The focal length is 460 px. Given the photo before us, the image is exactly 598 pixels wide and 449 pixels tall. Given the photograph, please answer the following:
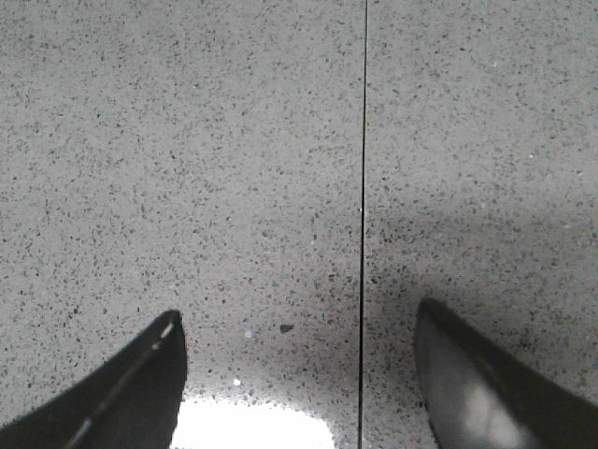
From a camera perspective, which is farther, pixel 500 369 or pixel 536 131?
pixel 536 131

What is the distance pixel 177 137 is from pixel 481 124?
0.613 ft

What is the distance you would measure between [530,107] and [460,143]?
47mm

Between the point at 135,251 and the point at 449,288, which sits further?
the point at 135,251

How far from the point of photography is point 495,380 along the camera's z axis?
0.253 feet

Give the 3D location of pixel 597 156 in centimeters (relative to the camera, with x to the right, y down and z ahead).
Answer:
(17.1, -3.2, 26.3)

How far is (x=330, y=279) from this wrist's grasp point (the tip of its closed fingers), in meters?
0.14

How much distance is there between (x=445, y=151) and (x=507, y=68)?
0.218ft

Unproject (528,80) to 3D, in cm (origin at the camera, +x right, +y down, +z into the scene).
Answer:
(14.0, -8.0, 28.0)

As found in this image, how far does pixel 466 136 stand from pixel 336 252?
0.10m

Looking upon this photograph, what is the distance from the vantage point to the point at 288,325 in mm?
256

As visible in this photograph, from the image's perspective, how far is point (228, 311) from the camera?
26.1 cm

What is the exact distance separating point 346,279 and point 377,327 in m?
0.03

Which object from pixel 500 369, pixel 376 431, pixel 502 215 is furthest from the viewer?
pixel 502 215

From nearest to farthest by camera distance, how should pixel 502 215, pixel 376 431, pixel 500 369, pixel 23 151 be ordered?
pixel 500 369 → pixel 376 431 → pixel 502 215 → pixel 23 151

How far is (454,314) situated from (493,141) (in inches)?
7.74

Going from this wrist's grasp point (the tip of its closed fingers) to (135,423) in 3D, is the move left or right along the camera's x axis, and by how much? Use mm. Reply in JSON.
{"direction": "left", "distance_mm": 31}

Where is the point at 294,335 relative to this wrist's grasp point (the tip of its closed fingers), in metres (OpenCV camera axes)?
(-0.004, 0.035, 0.138)

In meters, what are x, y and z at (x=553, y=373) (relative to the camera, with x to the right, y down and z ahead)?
(0.131, 0.081, 0.236)

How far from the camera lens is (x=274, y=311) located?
25.9 centimetres

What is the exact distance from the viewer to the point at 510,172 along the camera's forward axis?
10.48 inches

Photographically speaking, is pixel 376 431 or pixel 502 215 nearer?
pixel 376 431

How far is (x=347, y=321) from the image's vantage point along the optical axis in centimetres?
25.3

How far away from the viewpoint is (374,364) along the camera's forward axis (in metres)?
0.25

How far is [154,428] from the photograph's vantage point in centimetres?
9.1

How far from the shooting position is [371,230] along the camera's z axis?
0.27 meters

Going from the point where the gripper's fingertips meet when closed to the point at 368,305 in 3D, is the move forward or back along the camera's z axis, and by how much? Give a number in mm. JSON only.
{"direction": "forward", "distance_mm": 138}
